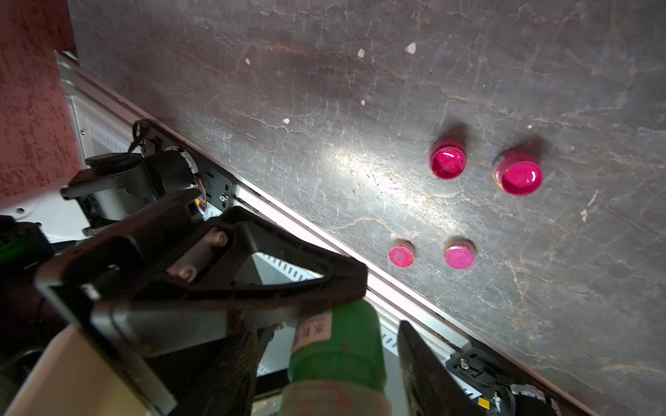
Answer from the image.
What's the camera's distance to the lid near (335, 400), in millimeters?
Roughly 62 millimeters.
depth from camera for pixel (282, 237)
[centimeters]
Roughly 10.9 centimeters.
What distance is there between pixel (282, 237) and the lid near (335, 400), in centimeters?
Roughly 6.2 centimeters.
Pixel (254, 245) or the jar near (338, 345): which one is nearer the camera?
The jar near (338, 345).
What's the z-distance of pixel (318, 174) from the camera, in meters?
Roughly 0.314 meters.
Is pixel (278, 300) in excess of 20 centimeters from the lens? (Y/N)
N.
